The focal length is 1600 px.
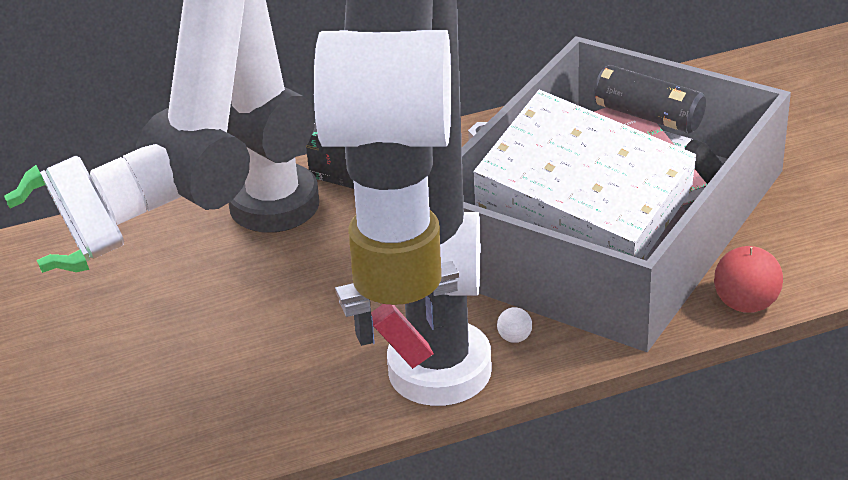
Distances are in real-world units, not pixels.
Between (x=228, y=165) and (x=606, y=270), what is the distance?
435 millimetres

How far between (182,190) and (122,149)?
193.7 cm

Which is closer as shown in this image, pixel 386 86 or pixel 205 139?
pixel 386 86

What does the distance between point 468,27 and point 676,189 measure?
2.231 meters

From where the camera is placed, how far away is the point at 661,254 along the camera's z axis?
5.707 ft

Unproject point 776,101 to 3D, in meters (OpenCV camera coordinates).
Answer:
(0.435, -0.171, 1.969)

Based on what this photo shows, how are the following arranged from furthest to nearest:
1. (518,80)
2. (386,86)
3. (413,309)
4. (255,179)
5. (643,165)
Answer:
(518,80) → (255,179) → (643,165) → (413,309) → (386,86)

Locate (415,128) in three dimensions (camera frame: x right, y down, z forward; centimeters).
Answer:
(-0.6, -8.2, 117.7)

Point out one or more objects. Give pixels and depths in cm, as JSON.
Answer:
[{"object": "block", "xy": [401, 335], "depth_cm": 133.4}, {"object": "box", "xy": [585, 176], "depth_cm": 183.9}]

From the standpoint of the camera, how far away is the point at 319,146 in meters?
2.056

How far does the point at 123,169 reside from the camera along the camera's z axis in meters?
1.754

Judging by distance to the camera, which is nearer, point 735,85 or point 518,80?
point 735,85

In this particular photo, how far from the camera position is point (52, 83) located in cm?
389.4

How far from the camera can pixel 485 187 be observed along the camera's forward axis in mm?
1862

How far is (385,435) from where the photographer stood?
1.709m

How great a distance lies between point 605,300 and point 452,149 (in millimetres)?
304

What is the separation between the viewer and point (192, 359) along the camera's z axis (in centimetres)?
182.2

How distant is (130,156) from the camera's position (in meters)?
1.768
